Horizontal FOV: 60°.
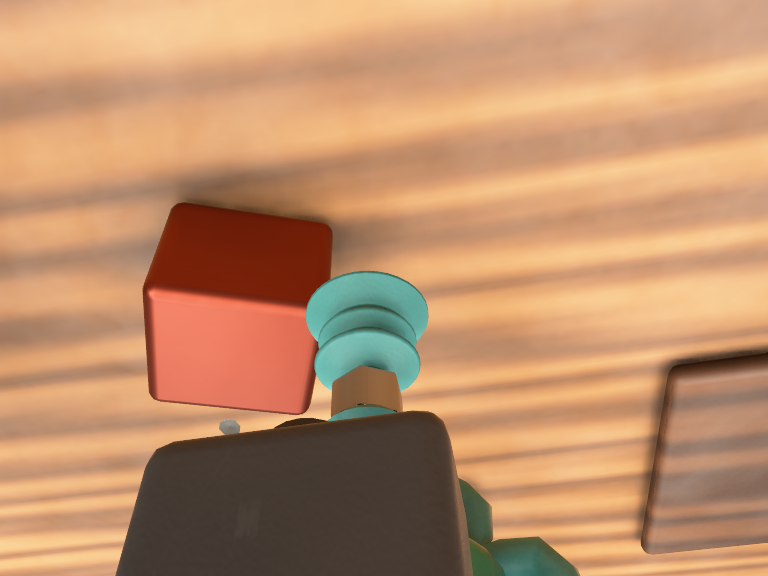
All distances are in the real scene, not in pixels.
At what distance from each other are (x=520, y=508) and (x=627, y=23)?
0.951ft

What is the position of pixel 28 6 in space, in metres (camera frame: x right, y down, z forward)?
(-0.105, -0.083, 0.196)

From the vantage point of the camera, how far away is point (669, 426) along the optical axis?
1.076 feet

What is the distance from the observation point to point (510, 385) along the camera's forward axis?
32.0cm

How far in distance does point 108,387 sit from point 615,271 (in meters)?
0.236

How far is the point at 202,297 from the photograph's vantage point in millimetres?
210

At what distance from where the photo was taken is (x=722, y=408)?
0.317m

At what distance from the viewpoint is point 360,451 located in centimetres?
6.3

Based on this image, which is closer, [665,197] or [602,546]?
[665,197]

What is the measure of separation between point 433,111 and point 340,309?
11.6 centimetres

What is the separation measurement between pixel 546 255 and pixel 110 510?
11.63 inches

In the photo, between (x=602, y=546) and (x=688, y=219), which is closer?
(x=688, y=219)

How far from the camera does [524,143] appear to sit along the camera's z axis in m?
0.231

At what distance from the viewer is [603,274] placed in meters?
0.273

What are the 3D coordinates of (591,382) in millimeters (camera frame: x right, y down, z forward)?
(100, 46, 320)

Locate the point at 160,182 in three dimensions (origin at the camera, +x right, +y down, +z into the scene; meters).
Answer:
(-0.080, -0.038, 0.238)

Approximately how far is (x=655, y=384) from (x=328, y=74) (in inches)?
8.60

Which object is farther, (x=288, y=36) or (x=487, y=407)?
(x=487, y=407)

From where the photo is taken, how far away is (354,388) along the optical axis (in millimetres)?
115

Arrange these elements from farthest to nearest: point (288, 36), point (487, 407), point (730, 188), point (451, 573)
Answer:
point (487, 407)
point (730, 188)
point (288, 36)
point (451, 573)

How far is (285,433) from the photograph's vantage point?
0.220ft

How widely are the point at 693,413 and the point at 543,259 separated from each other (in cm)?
12.2

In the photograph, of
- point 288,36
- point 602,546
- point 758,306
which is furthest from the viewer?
point 602,546
